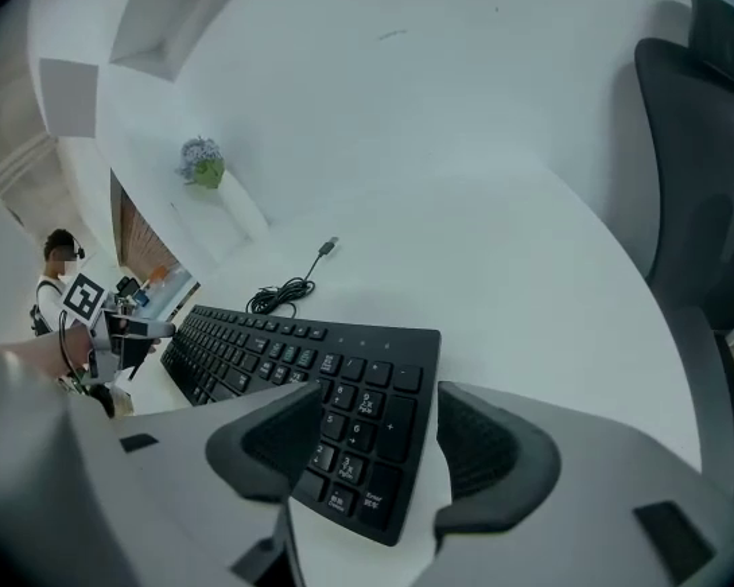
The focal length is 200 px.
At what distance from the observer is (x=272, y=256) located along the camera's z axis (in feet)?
1.30

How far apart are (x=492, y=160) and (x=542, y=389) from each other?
0.38 m

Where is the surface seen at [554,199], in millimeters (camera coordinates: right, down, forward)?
(247, -122, 192)

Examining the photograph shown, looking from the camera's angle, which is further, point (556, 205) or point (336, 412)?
point (556, 205)

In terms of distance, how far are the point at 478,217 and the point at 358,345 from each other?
0.719ft

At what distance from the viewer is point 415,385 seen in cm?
10.3

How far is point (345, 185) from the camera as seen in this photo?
43.3cm

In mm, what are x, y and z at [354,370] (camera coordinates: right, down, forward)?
(-7, 46, 118)

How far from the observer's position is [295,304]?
0.808ft

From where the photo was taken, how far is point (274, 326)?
7.65 inches

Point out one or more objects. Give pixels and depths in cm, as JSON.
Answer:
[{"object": "keyboard", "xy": [286, 346], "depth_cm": 17.1}]

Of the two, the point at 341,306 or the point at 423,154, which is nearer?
the point at 341,306

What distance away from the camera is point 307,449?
0.258 feet

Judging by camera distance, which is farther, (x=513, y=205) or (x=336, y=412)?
(x=513, y=205)

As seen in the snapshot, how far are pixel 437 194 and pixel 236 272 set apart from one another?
455 mm

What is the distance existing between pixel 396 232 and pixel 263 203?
48.3 cm

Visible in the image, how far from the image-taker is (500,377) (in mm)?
111

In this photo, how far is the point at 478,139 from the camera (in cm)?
27.2
